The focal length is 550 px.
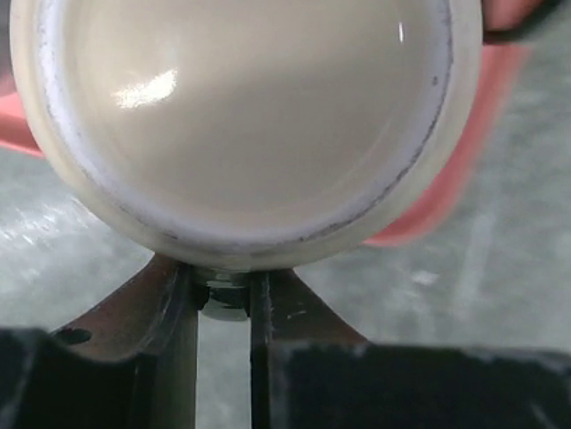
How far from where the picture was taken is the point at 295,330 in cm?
8.0

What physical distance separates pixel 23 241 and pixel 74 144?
160 millimetres

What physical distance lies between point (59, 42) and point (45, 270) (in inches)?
6.89

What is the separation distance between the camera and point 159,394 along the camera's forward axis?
72 mm

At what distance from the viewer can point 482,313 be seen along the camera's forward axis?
29.5 centimetres

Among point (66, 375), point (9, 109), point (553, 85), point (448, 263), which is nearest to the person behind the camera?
point (66, 375)

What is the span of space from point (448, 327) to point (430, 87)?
22.9 centimetres

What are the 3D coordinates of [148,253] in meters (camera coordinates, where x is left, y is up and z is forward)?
(0.061, -0.017, 0.244)

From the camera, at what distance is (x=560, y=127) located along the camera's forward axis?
0.26m

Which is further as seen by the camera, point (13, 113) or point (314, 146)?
point (13, 113)

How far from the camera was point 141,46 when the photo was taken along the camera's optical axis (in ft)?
0.28

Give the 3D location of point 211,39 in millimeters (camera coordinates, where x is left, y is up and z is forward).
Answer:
(12, 28, 87)

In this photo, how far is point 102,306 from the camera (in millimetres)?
89

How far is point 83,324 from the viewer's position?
0.263ft

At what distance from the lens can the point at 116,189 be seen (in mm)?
95

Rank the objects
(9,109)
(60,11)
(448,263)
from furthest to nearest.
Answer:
1. (448,263)
2. (9,109)
3. (60,11)

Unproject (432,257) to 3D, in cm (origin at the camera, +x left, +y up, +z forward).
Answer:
(-7.2, -2.1, 27.5)

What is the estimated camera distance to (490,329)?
30.0 centimetres

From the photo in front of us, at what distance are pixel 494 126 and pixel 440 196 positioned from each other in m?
0.04

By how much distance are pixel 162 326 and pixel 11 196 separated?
0.563 ft

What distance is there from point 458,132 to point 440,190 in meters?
0.16

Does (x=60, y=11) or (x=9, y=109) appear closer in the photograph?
(x=60, y=11)

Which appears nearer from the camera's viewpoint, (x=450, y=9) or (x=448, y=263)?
(x=450, y=9)
